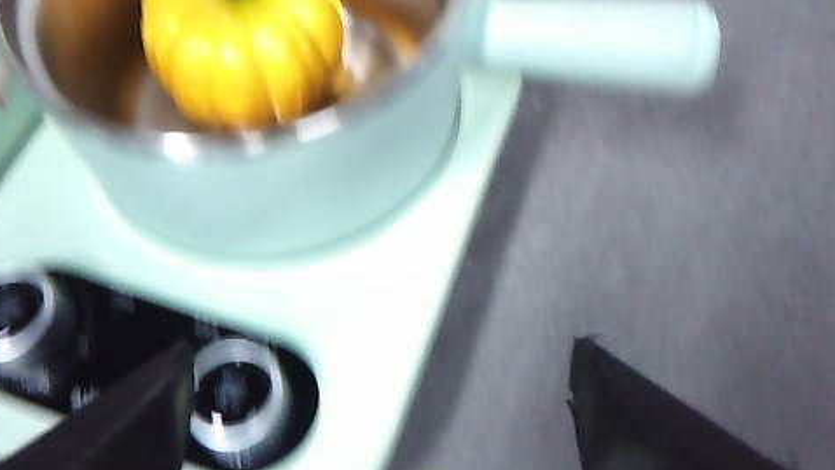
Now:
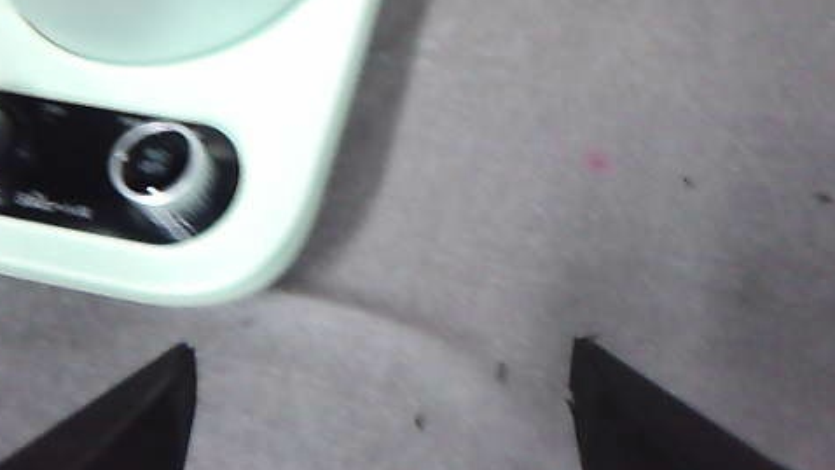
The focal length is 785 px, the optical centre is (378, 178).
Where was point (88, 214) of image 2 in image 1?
hidden
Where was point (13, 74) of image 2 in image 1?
[85, 253]
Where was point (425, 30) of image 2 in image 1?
[515, 240]
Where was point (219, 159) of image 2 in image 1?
[297, 392]
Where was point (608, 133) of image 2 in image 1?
[707, 391]
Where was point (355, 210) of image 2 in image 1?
[424, 439]
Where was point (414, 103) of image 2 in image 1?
[498, 322]
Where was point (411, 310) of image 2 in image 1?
out of view
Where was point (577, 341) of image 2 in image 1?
on the gripper
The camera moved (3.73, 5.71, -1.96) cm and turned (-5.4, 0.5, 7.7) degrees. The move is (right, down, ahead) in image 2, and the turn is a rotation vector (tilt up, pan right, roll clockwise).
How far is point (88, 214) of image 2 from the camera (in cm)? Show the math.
Match in image 1: hidden, so can't triangulate
Depth ≈ 29.0 cm
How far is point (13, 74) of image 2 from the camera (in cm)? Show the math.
Match in image 1: (85, 253)
Lens distortion: small
Without the rotation = (85, 253) rotated by (5.4, -0.5, -7.7) degrees = (87, 218)
Disparity in y = 218 - 74 = 144 px
Pixels from centre = 218 - 178 = 40 px
Depth = (focal length · move down - pixels from centre · move ahead) / disparity = (785 · 5.71 - 40 · (-1.96)) / 144 = (4482.35 - (-78.4)) / 144 = 4560.75 / 144 = 31.7 cm
